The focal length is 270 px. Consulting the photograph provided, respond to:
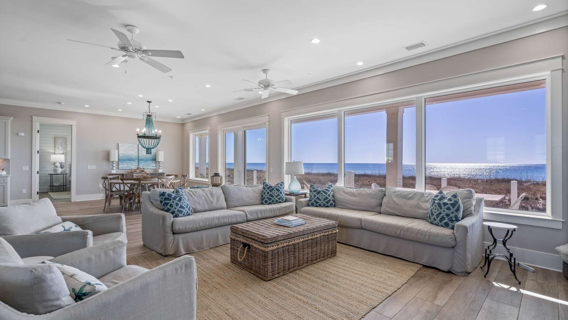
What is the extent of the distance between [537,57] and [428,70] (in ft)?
4.01

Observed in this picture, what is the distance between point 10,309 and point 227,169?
749cm

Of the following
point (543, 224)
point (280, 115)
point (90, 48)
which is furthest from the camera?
point (280, 115)

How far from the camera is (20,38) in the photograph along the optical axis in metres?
3.53

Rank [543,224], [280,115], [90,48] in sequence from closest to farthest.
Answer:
[543,224] → [90,48] → [280,115]

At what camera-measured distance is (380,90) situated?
15.4ft

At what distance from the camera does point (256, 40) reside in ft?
12.0

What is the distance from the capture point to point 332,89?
5.44 meters

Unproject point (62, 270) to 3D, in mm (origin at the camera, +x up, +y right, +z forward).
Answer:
(-547, -1095, 1333)

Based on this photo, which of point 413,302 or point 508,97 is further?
point 508,97

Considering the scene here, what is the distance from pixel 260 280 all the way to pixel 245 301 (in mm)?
457

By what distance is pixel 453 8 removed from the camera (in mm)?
2928

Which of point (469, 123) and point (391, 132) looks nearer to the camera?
point (469, 123)

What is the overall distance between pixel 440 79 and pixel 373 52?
1.07 m

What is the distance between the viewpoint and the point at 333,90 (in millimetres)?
5426

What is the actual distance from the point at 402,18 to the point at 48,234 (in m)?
4.07

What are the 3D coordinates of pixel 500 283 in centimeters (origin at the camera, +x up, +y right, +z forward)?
(-127, 224, 279)

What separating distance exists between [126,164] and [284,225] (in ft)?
25.7

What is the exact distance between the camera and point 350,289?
8.54 feet

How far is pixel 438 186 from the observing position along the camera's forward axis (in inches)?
165

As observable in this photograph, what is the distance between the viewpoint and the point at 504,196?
3.65 meters

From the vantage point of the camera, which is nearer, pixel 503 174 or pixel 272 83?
pixel 503 174

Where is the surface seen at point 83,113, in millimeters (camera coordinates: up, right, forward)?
(1433, -6174, 8289)
